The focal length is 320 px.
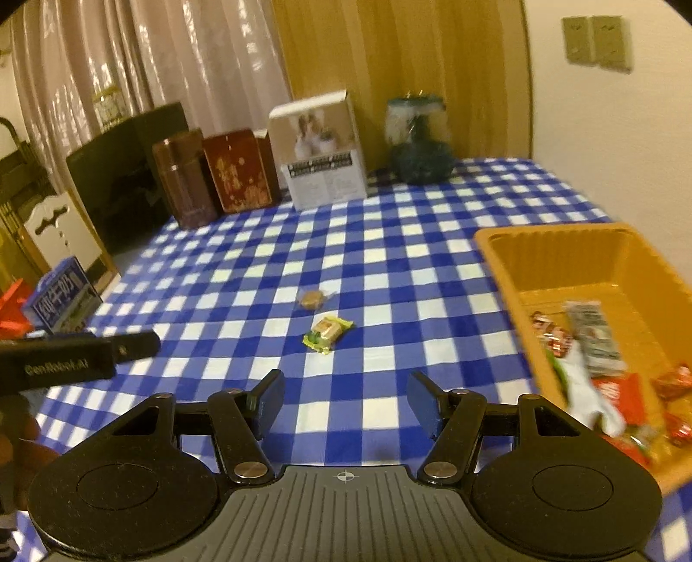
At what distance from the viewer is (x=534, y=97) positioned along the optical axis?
50.3 centimetres

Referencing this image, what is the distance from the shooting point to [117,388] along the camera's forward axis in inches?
11.66

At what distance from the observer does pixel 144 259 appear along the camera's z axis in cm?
53.7

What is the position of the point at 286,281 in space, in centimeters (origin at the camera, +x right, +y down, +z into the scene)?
(-7.1, -2.2, 40.0)

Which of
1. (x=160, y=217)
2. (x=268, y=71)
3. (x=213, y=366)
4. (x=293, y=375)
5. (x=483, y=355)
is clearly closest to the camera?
(x=483, y=355)

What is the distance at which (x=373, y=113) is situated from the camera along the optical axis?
0.564 metres

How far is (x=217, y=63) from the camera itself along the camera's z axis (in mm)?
1100

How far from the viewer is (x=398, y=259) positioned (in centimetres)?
38.9

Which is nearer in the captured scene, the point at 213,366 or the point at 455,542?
the point at 455,542

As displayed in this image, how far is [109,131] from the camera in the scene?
60.6 centimetres

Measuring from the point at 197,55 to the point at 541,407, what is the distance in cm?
166.9

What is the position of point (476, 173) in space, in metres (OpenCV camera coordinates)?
(0.258, -0.245, 0.563)

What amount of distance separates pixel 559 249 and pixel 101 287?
1732mm

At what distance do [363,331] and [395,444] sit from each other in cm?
12.2

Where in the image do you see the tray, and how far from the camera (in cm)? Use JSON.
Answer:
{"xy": [558, 241], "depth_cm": 27.5}

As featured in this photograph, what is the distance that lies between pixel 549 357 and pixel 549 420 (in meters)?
0.178

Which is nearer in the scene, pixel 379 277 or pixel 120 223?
pixel 379 277

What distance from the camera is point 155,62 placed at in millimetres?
1027
